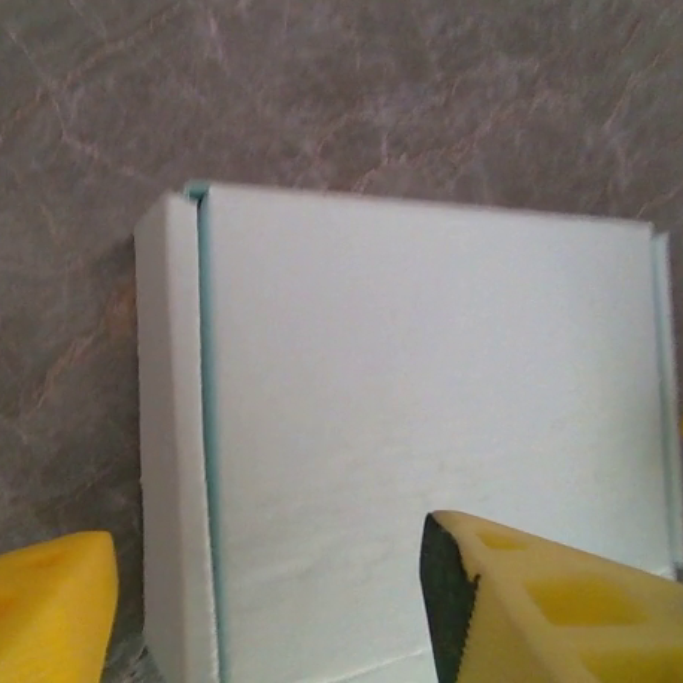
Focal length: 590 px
Taken left-right from the claw, the paper box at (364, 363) is located 2.1 centimetres to the right.
Measured along the approach axis, the fingertips are short of the paper box by 4.3 centimetres.
